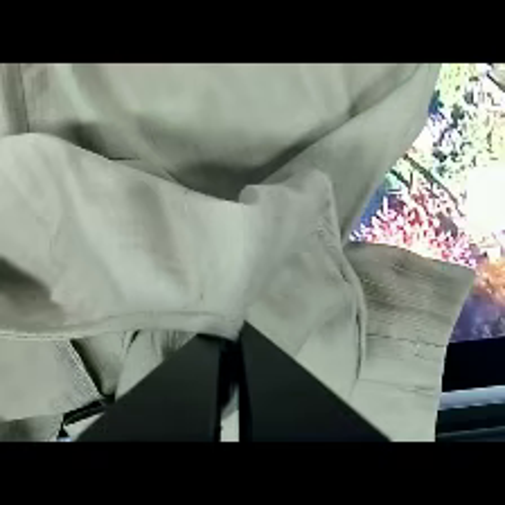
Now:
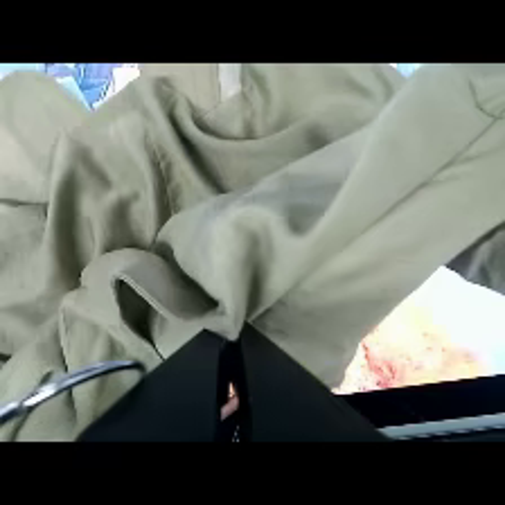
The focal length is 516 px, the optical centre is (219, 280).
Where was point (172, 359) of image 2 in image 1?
on the gripper
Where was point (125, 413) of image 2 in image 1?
on the gripper
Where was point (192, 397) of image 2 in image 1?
on the gripper
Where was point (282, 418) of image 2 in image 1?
on the gripper
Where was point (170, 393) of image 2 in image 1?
on the gripper
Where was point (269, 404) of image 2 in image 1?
on the gripper
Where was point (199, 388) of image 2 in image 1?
on the gripper
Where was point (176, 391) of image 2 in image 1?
on the gripper
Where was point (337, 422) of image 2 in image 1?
on the gripper
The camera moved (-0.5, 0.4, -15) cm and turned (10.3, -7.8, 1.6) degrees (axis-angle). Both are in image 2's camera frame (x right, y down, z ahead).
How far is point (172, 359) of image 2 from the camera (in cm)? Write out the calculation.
Match in image 1: it moves with the camera, so can't triangulate
Estimated depth ≈ 12.9 cm
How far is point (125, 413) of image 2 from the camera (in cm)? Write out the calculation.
Match in image 1: it moves with the camera, so can't triangulate
Estimated depth ≈ 10.2 cm
